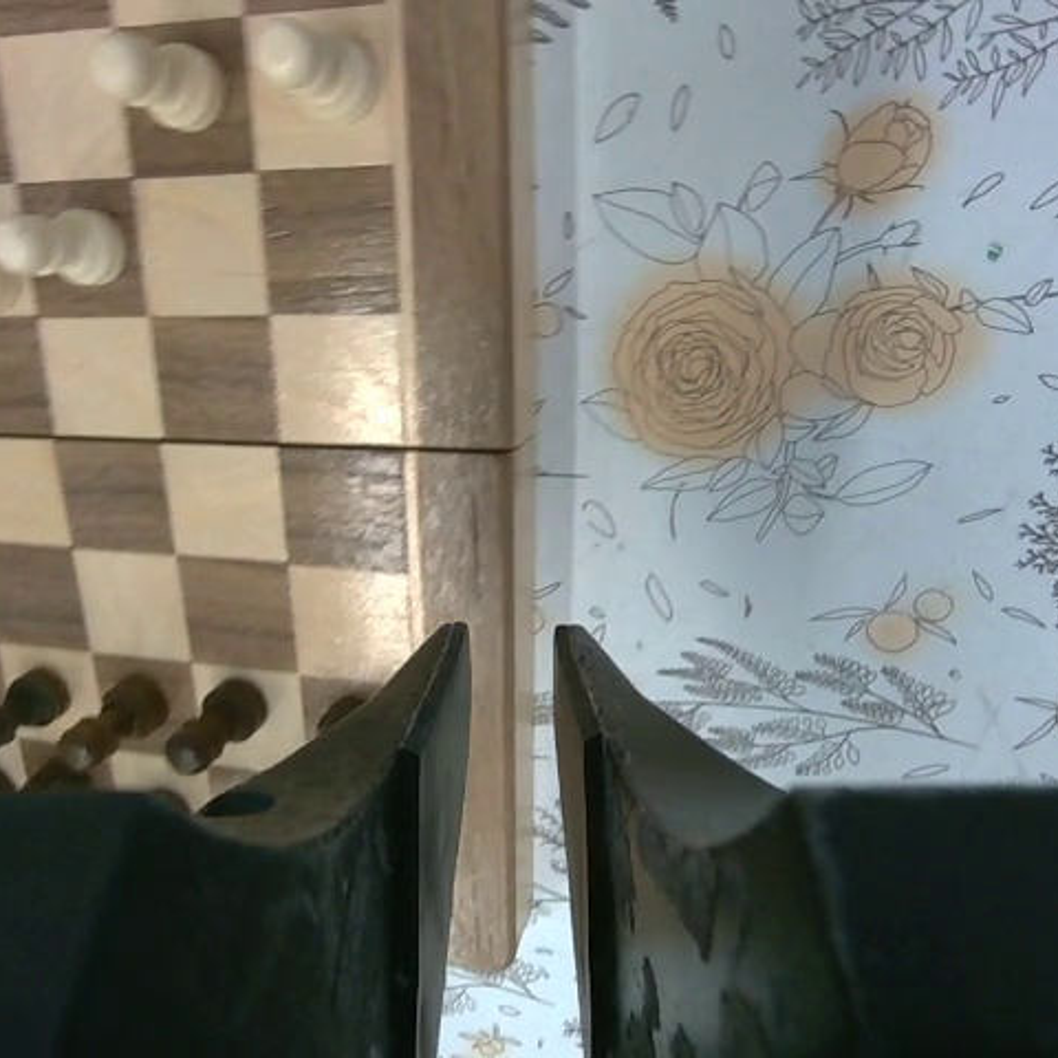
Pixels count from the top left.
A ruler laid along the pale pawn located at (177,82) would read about three centimetres.
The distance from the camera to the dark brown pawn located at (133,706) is twenty-two centimetres.
